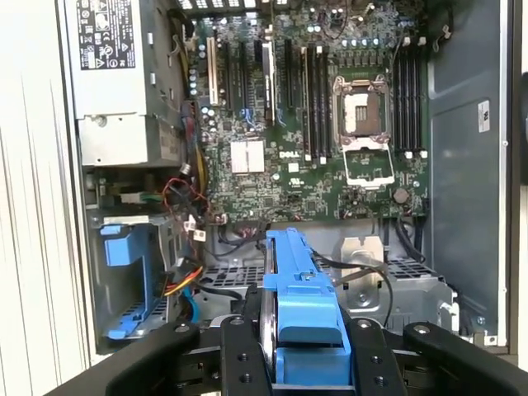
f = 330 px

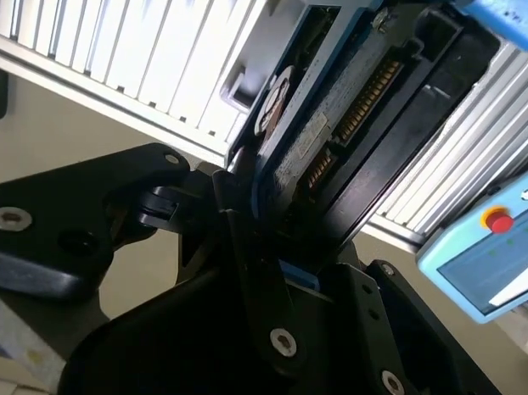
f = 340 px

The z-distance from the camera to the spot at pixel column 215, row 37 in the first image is 43.5 cm.
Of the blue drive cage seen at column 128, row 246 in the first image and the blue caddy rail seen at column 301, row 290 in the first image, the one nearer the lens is the blue caddy rail.
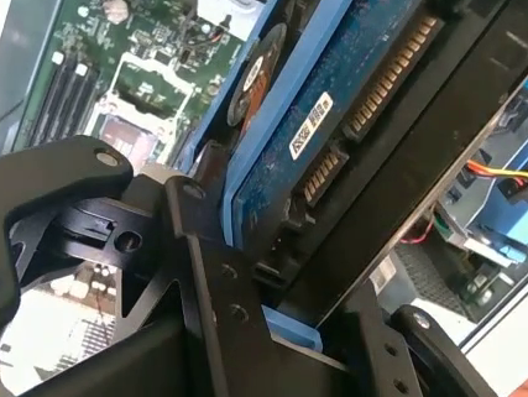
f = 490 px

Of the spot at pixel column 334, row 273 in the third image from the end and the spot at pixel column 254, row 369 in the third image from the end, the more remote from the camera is the spot at pixel column 334, row 273 in the third image from the end.
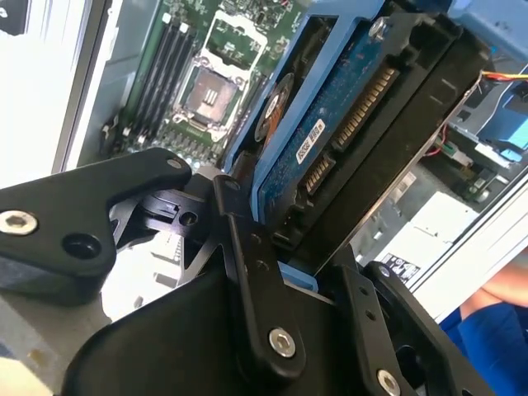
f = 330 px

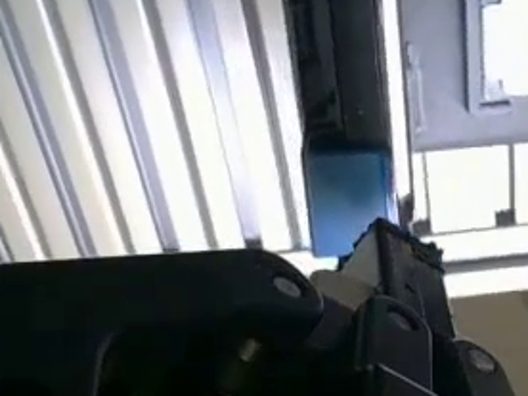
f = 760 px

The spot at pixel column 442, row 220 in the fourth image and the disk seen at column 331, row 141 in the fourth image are 30.7 cm apart.
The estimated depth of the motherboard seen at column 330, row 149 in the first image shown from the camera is 44.1 cm.
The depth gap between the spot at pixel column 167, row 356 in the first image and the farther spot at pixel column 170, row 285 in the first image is 19.1 cm.
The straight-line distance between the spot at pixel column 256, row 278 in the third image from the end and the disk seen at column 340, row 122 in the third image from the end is 3.7 cm.
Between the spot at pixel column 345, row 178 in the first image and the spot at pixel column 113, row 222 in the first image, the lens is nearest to the spot at pixel column 113, row 222 in the first image.
